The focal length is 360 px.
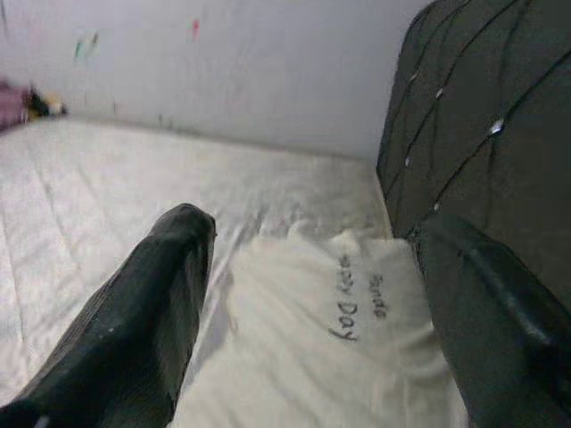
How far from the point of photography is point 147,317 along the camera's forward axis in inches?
2.33

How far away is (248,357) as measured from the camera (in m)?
0.38

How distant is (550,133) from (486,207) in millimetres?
121

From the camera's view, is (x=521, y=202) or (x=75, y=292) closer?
(x=521, y=202)

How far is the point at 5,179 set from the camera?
95.9 centimetres

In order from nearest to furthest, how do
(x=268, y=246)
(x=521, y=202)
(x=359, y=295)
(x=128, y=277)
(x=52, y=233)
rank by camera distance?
(x=128, y=277) → (x=521, y=202) → (x=359, y=295) → (x=268, y=246) → (x=52, y=233)

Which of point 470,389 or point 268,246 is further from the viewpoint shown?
point 268,246

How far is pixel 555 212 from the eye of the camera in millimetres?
322

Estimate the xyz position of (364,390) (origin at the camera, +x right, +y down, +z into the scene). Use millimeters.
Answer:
(71, 165, 327)

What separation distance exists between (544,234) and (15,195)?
1.07 metres

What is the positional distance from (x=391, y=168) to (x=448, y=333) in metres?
1.00

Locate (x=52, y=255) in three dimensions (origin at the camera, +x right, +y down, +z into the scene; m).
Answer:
(-0.458, 0.090, 0.703)

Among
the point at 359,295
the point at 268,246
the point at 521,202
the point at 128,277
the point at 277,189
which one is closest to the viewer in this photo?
the point at 128,277

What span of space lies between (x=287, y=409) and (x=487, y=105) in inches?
17.79

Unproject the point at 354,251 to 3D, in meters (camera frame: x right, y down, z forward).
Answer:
(0.103, 0.063, 0.545)

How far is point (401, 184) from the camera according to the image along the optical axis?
881mm

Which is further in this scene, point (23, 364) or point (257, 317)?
point (23, 364)

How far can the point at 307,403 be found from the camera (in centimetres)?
31.8

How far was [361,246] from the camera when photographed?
1.850 ft

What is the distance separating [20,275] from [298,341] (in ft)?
1.84

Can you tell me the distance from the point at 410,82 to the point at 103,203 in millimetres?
843

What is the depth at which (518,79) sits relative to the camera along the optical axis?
42.2 cm

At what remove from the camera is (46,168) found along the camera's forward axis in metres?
1.04
